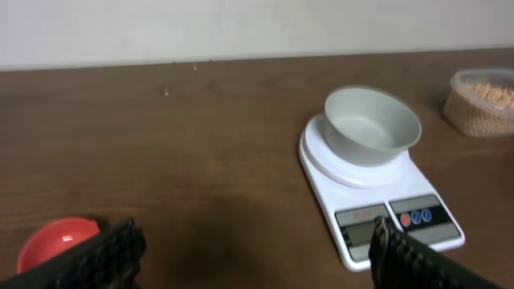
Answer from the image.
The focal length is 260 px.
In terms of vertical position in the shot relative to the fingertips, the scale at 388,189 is further up.
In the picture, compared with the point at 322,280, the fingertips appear higher.
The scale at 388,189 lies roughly 0.279 m from the fingertips.
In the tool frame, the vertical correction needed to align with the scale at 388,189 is 0.120 m down.
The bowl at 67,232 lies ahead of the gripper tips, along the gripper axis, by 0.120 m.
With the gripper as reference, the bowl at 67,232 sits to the left.
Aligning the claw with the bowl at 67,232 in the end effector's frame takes 0.190 m left and 0.118 m down.
